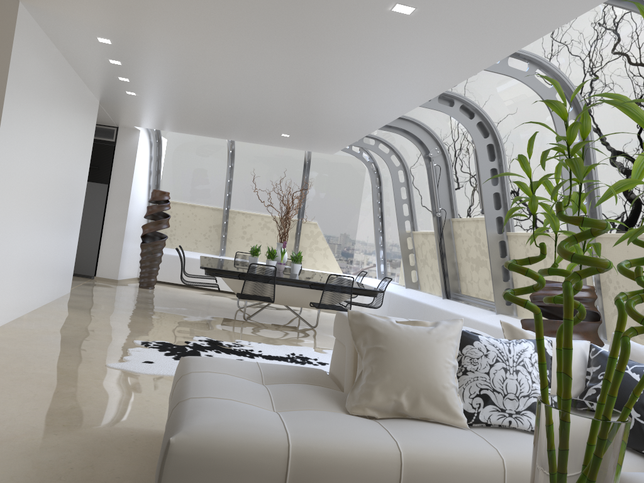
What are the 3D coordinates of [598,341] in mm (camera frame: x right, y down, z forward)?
(2154, 782, 4347)

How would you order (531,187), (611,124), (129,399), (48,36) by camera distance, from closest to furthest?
(531,187), (129,399), (611,124), (48,36)

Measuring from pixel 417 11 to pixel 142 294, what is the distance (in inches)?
282

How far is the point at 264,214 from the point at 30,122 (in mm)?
6379

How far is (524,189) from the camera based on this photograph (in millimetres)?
1424

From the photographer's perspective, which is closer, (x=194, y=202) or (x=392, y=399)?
(x=392, y=399)

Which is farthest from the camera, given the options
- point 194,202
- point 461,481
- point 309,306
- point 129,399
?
point 194,202

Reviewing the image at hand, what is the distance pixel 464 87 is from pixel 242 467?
532 centimetres

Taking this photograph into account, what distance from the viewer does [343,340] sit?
10.6 feet

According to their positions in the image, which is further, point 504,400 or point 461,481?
point 504,400

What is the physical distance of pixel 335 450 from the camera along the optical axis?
2172mm

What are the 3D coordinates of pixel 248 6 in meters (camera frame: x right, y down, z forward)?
(-0.54, -1.73, 4.12)

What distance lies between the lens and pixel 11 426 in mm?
3064

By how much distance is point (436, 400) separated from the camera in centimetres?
259

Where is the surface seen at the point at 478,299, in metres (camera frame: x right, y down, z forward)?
(2.14, 0.78, 7.60)

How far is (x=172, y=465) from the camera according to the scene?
2014 mm

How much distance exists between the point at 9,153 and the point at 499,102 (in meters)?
5.02

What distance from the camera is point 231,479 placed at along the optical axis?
80.8 inches

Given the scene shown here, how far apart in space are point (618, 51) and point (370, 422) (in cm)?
376

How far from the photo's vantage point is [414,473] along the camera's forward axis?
2.22 m

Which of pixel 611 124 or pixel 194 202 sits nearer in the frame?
pixel 611 124

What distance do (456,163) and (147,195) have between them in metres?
6.44

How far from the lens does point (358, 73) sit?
5290 millimetres
